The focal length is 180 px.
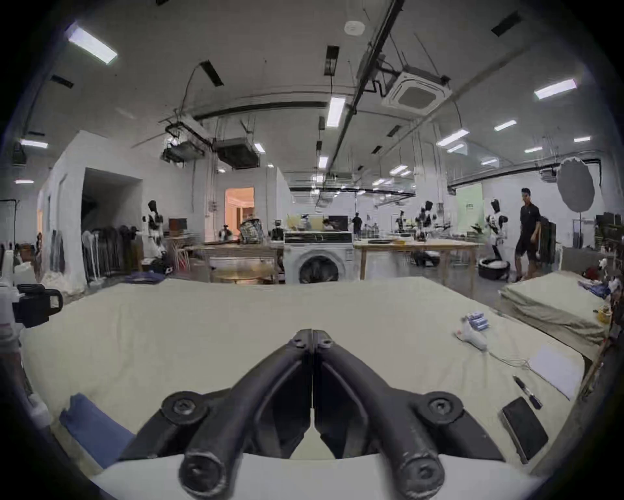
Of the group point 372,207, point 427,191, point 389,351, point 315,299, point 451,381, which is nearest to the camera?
point 451,381

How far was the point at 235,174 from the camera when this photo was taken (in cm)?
611.3

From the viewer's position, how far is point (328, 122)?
3.796m

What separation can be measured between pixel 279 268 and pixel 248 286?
858 millimetres

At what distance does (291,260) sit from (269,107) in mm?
3890

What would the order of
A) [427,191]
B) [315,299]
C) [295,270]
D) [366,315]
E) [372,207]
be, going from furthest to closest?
1. [372,207]
2. [427,191]
3. [295,270]
4. [315,299]
5. [366,315]

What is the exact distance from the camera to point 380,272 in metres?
3.893

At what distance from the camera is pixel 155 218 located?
9.327ft

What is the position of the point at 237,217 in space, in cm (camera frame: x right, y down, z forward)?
(-284.6, -122.9, 661.0)

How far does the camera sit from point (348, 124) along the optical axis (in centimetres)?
409.0

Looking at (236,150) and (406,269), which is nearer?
(406,269)

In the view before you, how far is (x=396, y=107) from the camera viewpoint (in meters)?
2.672

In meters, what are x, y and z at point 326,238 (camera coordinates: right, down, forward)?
(0.119, -0.099, 1.542)

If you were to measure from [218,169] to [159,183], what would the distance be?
246.7 cm

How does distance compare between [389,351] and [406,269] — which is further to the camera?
[406,269]

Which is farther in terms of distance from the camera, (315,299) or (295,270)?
(295,270)

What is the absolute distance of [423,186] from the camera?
572.6 cm

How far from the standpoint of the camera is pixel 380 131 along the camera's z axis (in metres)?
6.607

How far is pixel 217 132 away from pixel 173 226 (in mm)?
3599

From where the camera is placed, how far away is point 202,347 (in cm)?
42.2

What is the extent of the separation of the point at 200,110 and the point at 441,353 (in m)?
5.994

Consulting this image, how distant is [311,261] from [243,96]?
4.380 meters

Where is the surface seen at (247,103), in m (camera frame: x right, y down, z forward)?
(-1.561, -3.532, 3.370)
